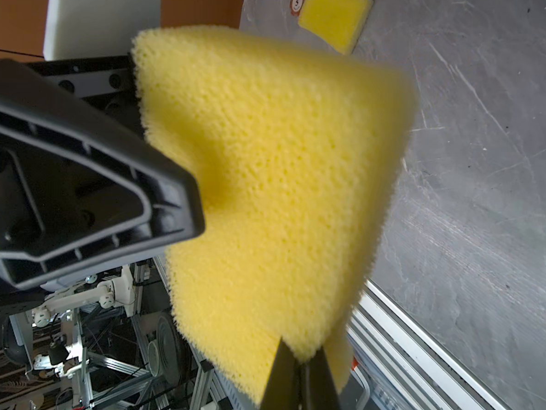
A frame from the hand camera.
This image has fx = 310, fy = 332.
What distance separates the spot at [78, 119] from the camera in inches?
approximately 3.2 in
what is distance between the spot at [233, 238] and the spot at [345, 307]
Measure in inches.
approximately 1.5 in
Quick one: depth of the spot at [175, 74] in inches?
approximately 3.7 in
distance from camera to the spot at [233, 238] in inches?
approximately 3.9 in
